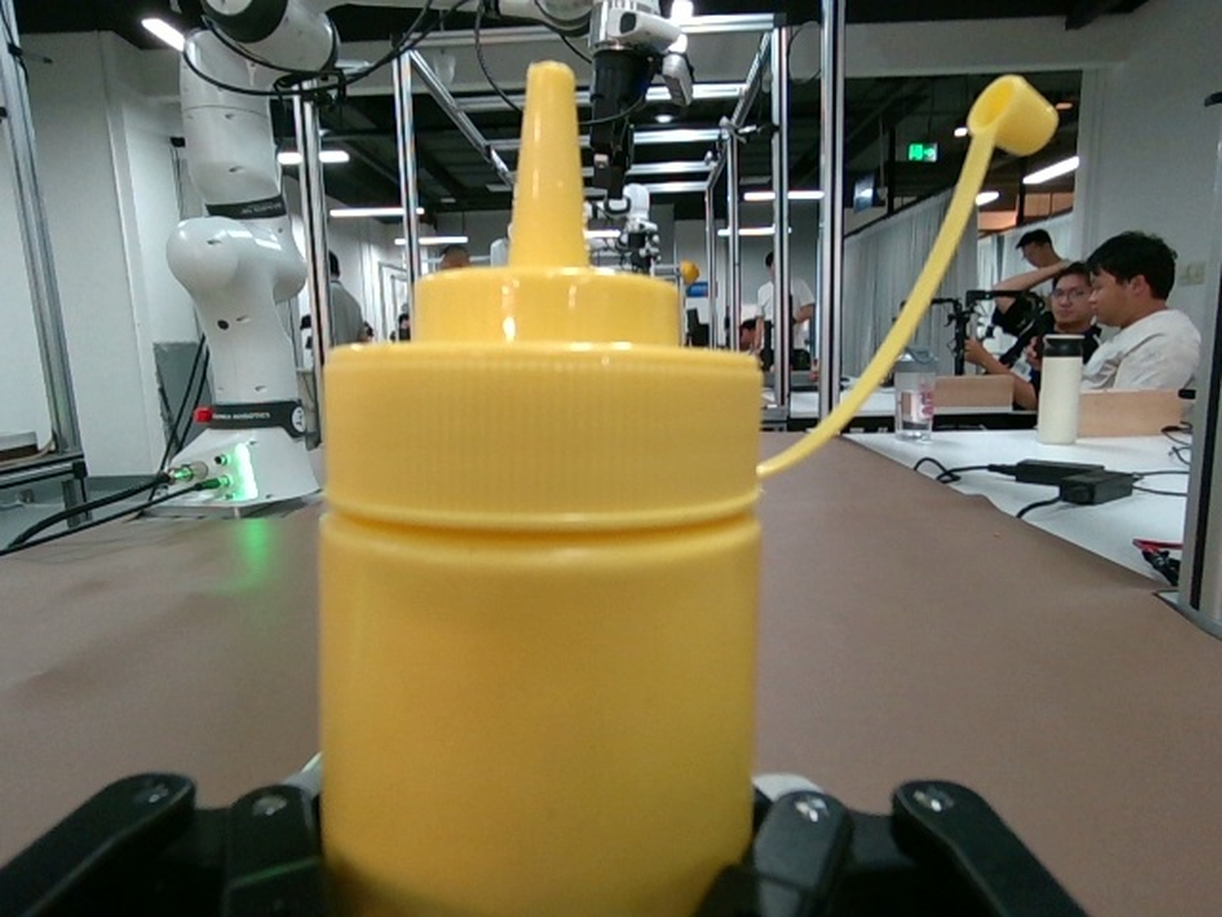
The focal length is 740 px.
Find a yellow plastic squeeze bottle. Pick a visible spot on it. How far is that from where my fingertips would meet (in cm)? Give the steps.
Where the fingertips would meet: at (566, 731), depth ≈ 16.4 cm
Yellow plastic squeeze bottle: at (541, 533), depth ≈ 7.6 cm
Ahead = object depth - fingertip depth = 7.6 - 16.4 = -8.8 cm
Right of the fingertips ≈ 0.3 cm
Down from the fingertips ≈ -5.2 cm
Distance = √(ahead² + right² + down²) = √((-8.8)² + 0.3² + (-5.2)²) = 10.2 cm
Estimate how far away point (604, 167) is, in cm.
96.7
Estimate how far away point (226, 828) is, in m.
0.10
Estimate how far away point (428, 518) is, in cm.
7.7
